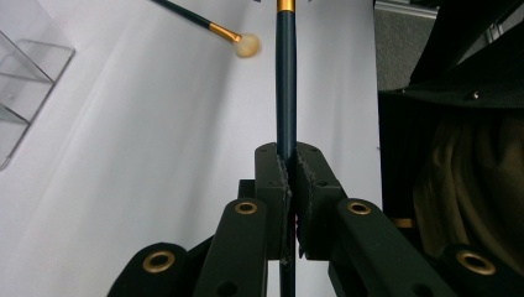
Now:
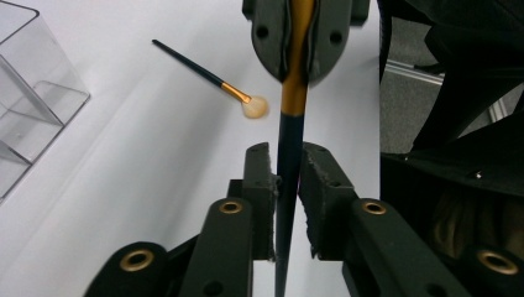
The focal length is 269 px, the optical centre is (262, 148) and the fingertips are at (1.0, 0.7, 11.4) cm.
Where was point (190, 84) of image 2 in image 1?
[177, 29]
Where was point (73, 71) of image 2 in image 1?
[53, 25]
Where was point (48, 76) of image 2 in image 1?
[27, 33]
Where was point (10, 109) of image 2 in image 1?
out of view
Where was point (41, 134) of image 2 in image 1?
[33, 93]
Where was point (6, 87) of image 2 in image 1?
out of view
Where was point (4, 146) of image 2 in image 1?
[1, 106]
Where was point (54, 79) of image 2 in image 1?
[34, 36]
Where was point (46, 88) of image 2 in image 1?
[27, 46]
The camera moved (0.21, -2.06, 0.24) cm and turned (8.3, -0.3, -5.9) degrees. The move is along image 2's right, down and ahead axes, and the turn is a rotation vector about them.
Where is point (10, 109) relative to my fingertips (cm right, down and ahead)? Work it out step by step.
Same point in image 1: out of view, so can't triangulate
Depth by eye ≈ 19.0 cm
Right of the camera = (x − centre x) × depth ÷ focal length = (10 − 262) × 19.0 ÷ 269 = -17.8 cm
Down from the camera = (y − centre y) × depth ÷ focal length = (109 − 148) × 19.0 ÷ 269 = -2.8 cm
Offset = (right, down, depth) − fingertips = (-17.8, -2.8, 19.0) − (1.0, 0.7, 11.4) = (-18.8, -3.5, 7.6) cm
Between the fingers? no
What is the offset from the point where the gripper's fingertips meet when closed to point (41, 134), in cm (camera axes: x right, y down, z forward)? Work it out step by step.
Same point in image 1: (33, 93)
Lens distortion: small
Without the rotation = (33, 93) rotated by (-8.3, 0.3, 5.9) degrees = (46, 110)
Disparity in y = 110 − 134 = -24 px
Pixels from centre = 110 − 148 = -38 px
Depth = (focal length × move down − pixels from centre × move ahead) ÷ disparity = (269 × (-2.06) − (-38) × 0.24) ÷ (-24) = (-554.14 − (-9.12)) ÷ (-24) = -545.02 ÷ (-24) = 22.7 cm
Right of the camera ≈ -18.8 cm
Down from the camera ≈ -1.2 cm
Offset = (right, down, depth) − fingertips = (-18.8, -1.2, 22.7) − (1.0, 0.7, 11.4) = (-19.8, -1.9, 11.3) cm
Between the fingers? no
